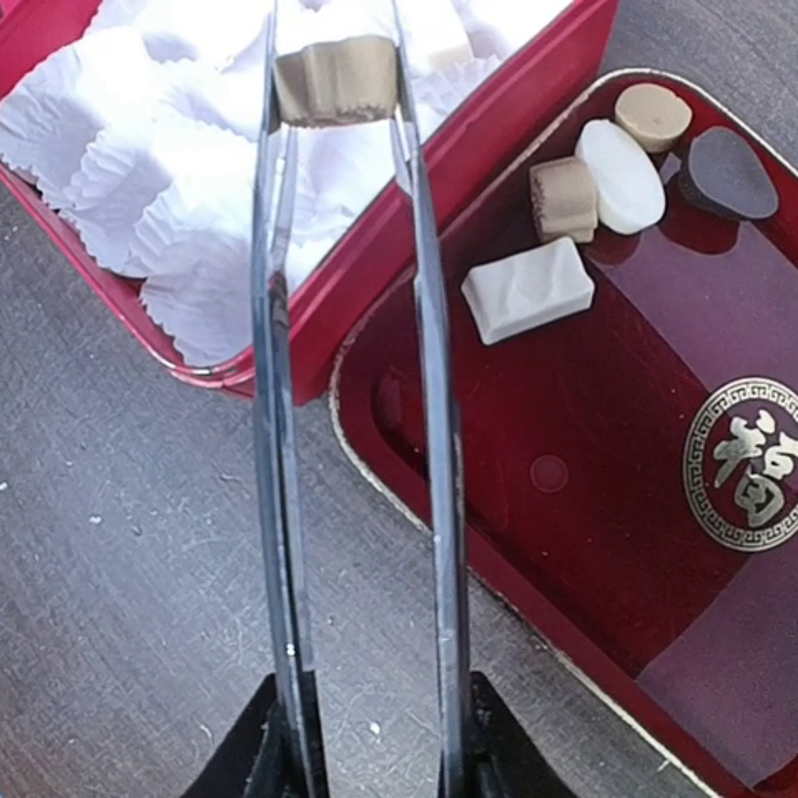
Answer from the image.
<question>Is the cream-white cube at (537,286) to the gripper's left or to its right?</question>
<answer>Easy: right.</answer>
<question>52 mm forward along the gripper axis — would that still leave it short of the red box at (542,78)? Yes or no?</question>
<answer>yes</answer>
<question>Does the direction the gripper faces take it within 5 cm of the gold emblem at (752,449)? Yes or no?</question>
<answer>no</answer>
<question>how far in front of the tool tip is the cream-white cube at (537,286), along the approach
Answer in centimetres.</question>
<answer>Roughly 9.0 cm ahead of the tips.</answer>
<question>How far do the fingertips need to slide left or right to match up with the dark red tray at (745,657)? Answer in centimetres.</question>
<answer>Just about 12.3 cm to the right.</answer>
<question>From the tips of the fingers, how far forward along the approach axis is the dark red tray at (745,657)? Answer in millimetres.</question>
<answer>About 34 mm, forward only.</answer>
